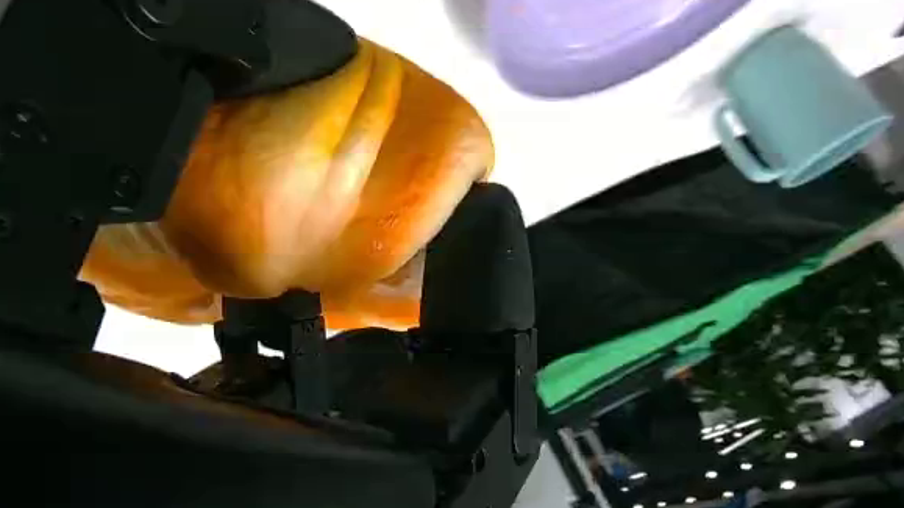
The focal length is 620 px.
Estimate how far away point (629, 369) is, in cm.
124.2
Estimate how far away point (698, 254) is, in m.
0.957
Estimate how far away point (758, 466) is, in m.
4.084
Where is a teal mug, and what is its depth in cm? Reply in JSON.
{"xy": [807, 114], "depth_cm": 41.6}
